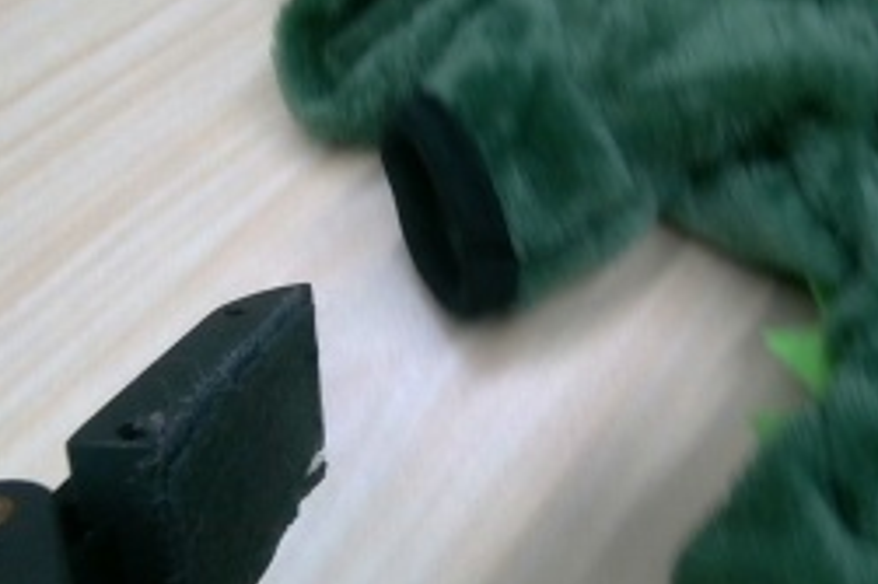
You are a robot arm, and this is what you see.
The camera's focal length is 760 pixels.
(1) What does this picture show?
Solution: A fuzzy dark green garment with a black-trimmed opening lies on a pale wood-grain surface, with a black gripper finger at the lower left.
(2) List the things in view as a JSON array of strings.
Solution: ["fuzzy green garment", "black cuff", "bright green pointed pieces", "black gripper finger", "pale wood-grain surface"]
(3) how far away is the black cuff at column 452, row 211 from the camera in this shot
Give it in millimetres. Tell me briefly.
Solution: Maybe 157 mm.
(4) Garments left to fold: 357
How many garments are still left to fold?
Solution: 357 garments
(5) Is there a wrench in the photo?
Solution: No, there is no wrench in view.
